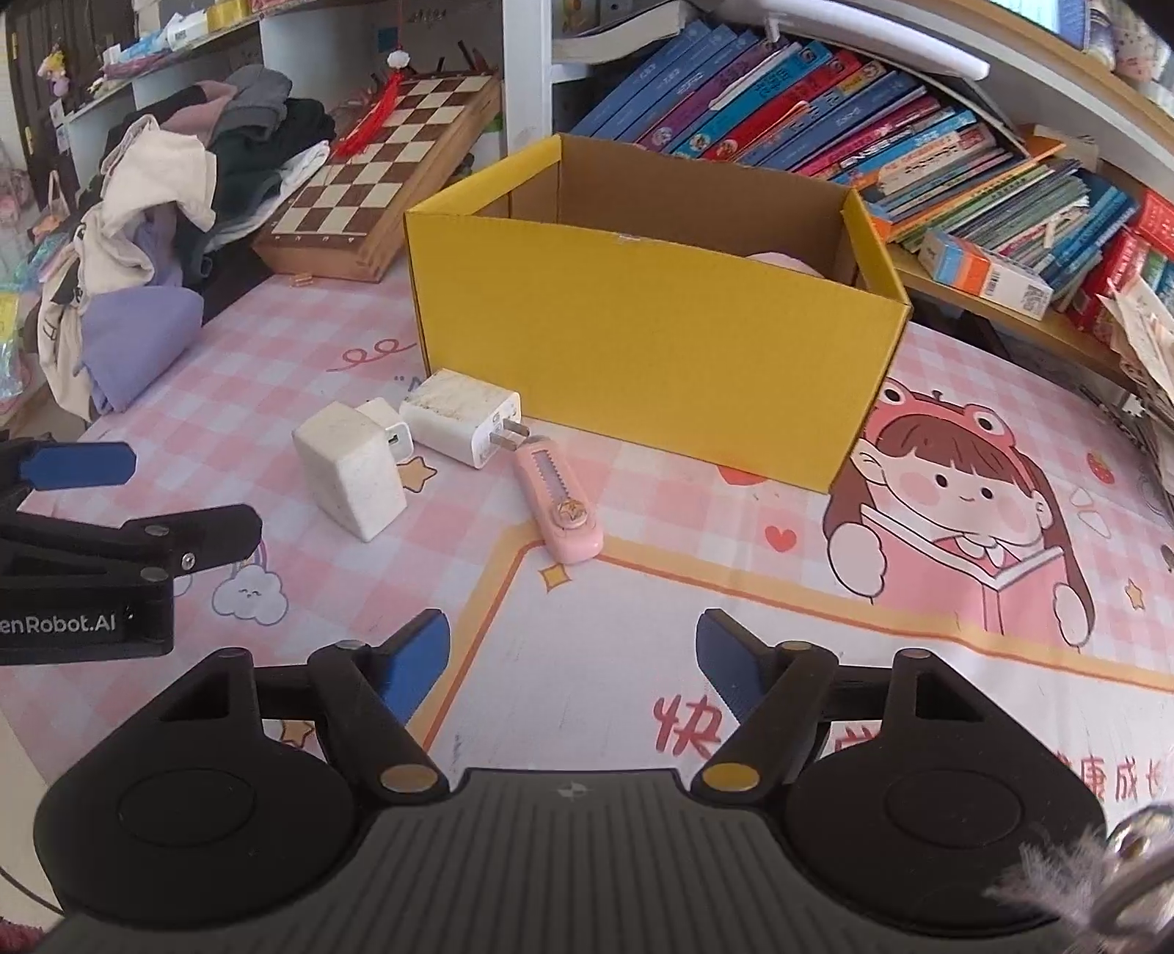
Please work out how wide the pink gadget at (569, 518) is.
2.6 cm
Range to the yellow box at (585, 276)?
23.1 cm
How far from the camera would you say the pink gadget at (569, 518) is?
23.9 cm
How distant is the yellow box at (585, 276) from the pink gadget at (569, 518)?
10.8 cm
